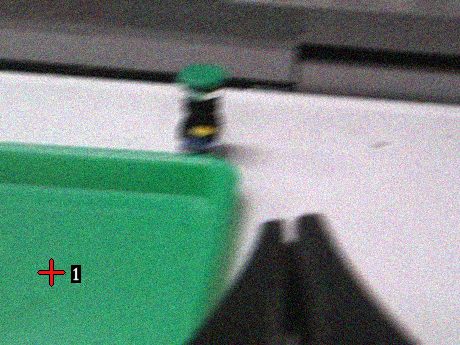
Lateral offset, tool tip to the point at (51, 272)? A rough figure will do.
0.15 m left
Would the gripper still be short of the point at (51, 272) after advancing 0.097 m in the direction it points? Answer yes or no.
yes
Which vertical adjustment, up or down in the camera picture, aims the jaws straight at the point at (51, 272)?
down
